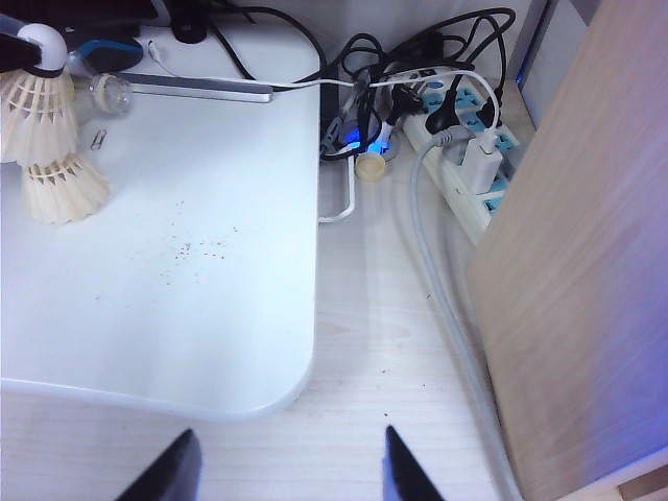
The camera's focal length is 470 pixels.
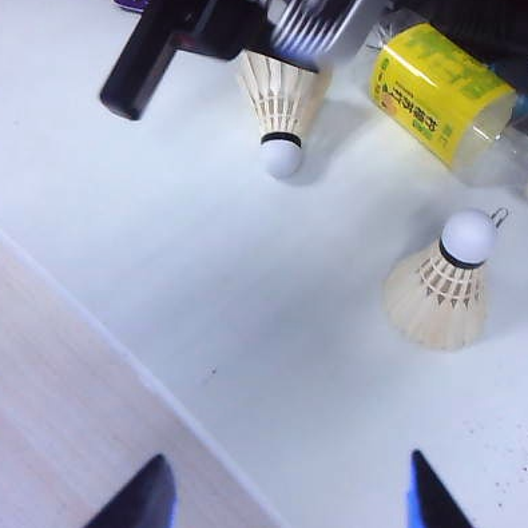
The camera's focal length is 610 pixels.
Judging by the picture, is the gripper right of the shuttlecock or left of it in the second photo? left
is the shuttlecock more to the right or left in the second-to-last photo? left
